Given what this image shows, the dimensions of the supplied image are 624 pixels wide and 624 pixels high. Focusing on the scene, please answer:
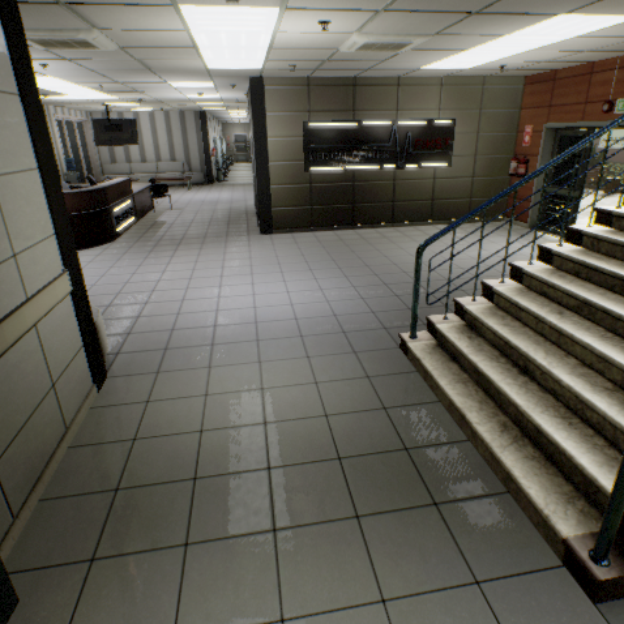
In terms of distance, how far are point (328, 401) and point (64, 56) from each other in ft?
21.0

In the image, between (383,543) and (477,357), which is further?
(477,357)

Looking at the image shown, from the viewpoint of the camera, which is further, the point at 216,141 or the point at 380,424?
the point at 216,141

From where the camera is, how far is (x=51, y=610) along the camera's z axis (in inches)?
83.1

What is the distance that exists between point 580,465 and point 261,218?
829cm

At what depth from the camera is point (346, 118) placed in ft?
29.8

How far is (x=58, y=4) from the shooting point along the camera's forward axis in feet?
12.3

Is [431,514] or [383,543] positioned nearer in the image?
[383,543]

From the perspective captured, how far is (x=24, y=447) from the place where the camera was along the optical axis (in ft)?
8.71

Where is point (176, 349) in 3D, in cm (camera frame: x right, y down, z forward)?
(-148, 40, 461)

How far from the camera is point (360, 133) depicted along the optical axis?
9217 millimetres

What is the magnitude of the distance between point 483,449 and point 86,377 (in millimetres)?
3277

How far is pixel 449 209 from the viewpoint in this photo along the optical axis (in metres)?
10.3

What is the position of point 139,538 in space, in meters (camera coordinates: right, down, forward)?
(-1.00, 1.31, 2.46)

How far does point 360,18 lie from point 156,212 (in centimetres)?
1031

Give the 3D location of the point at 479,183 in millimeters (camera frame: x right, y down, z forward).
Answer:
(4127, -3173, 10141)

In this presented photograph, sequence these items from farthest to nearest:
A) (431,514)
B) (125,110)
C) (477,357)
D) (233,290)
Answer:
1. (125,110)
2. (233,290)
3. (477,357)
4. (431,514)

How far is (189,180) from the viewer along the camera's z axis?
18.7m

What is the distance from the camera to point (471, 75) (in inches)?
352

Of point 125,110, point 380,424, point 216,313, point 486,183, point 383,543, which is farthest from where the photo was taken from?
point 125,110

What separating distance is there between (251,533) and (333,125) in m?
8.55

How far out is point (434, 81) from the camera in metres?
9.08

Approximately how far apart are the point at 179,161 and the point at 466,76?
47.9ft
